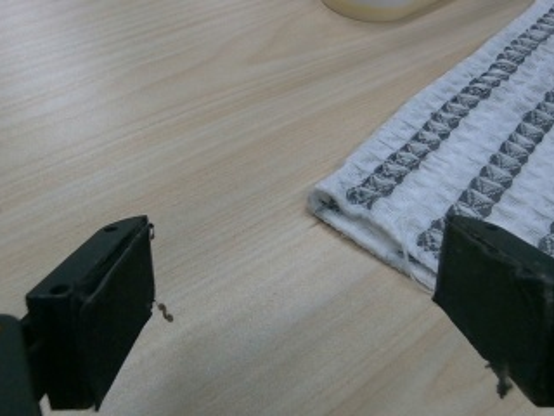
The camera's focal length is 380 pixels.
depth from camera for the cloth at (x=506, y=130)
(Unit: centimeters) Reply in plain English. The cloth at (x=506, y=130) lies at roughly 19.2cm from the camera.
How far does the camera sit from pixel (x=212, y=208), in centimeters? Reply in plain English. Measured from the camera, pixel (x=212, y=208) is 15.3cm away.
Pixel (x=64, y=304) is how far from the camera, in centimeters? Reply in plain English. From where the picture was taken, pixel (x=64, y=304) is about 6.0cm away.
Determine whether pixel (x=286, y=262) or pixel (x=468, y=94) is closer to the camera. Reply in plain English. Between pixel (x=286, y=262) and pixel (x=468, y=94), the one closer to the camera is pixel (x=286, y=262).
